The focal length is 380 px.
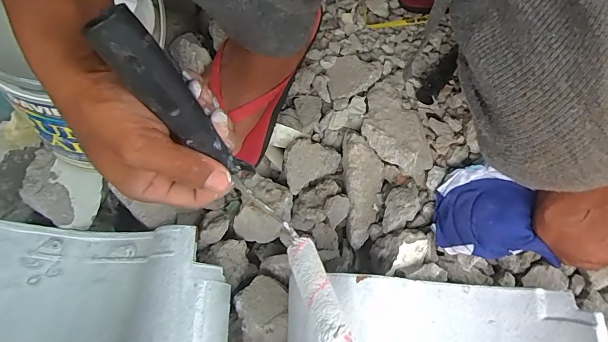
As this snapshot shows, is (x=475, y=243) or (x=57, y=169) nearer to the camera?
(x=475, y=243)

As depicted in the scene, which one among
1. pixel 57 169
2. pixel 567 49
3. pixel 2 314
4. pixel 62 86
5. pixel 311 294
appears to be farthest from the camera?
pixel 57 169

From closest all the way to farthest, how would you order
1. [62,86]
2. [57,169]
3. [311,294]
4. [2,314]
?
[62,86]
[311,294]
[2,314]
[57,169]

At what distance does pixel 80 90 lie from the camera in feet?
0.714

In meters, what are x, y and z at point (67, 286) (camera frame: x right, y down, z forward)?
(-0.301, 0.147, 0.480)

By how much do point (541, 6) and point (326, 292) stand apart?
274 millimetres

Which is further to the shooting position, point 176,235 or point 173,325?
point 176,235

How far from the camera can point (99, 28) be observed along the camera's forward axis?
7.34 inches

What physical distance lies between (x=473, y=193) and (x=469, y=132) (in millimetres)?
74

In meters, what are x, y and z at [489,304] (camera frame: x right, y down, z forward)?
(0.203, 0.146, 0.413)

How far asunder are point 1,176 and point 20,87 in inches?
11.35

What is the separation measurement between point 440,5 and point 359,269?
312 mm

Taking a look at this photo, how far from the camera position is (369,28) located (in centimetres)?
53.9

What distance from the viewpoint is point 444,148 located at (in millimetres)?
462

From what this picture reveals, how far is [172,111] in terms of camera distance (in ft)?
0.734

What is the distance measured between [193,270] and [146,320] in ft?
0.239

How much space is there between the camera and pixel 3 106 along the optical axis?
55.7cm

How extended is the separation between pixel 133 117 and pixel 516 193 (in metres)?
0.423

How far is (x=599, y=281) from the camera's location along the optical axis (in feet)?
1.477

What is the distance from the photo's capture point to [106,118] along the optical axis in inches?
8.51

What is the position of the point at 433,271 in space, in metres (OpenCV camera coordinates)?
(0.150, 0.117, 0.439)

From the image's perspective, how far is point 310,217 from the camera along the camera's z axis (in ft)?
1.544
